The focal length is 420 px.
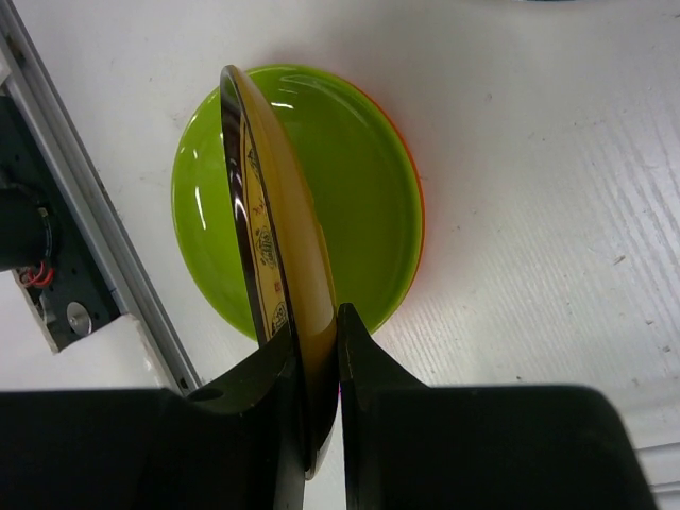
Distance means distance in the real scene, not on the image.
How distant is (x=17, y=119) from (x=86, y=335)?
177 millimetres

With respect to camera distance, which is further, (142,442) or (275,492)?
(275,492)

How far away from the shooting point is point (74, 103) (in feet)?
0.972

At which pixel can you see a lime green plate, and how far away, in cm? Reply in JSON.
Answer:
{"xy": [356, 197], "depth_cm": 21.0}

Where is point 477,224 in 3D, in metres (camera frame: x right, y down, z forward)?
(0.064, -0.016, 0.198)

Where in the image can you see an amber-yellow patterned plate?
(271, 228)

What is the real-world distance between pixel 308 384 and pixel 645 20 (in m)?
0.179

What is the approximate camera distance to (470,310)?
210 mm

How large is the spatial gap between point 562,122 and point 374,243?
0.097 metres

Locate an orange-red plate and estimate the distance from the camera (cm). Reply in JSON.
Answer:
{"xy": [419, 213], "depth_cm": 19.2}

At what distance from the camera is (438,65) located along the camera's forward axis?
188 mm

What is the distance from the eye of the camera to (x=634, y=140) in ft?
0.539

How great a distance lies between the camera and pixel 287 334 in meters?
0.110

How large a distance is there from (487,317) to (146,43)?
25.6 centimetres

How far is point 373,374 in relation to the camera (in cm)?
8.4

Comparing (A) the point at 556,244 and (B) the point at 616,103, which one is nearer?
(B) the point at 616,103

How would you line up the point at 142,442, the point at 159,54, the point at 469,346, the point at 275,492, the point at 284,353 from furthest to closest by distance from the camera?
1. the point at 159,54
2. the point at 469,346
3. the point at 284,353
4. the point at 275,492
5. the point at 142,442

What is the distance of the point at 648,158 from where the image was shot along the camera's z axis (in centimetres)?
16.4

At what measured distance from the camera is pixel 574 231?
0.182 metres

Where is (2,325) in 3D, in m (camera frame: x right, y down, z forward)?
(-0.337, 0.067, 0.412)
